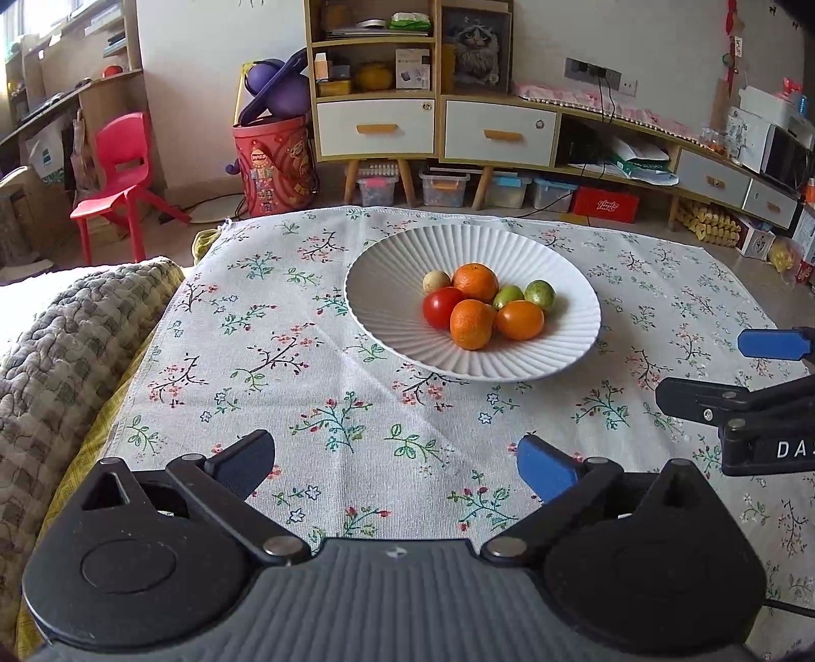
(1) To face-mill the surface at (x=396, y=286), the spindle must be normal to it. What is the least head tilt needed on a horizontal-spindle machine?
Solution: 66°.
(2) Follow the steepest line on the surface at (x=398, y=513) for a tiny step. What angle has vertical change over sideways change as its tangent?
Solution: 0°.
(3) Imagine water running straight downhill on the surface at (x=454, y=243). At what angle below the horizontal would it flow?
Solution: 28°.
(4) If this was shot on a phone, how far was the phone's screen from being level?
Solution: 48°.
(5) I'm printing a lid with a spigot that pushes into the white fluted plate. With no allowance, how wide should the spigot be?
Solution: 197 millimeters.
